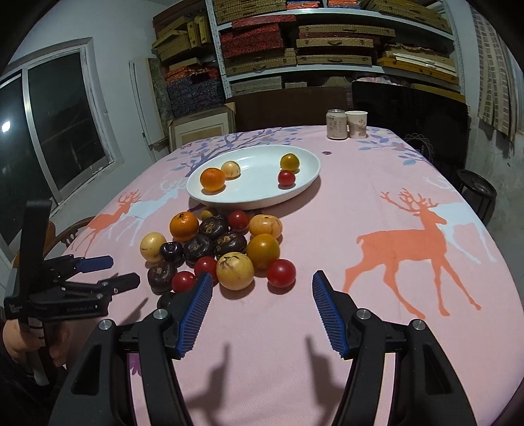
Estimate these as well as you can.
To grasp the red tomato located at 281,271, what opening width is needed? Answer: 2.8 cm.
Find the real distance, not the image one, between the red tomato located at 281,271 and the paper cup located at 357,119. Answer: 54.0 cm.
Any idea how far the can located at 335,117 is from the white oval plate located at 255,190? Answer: 37.1 cm.
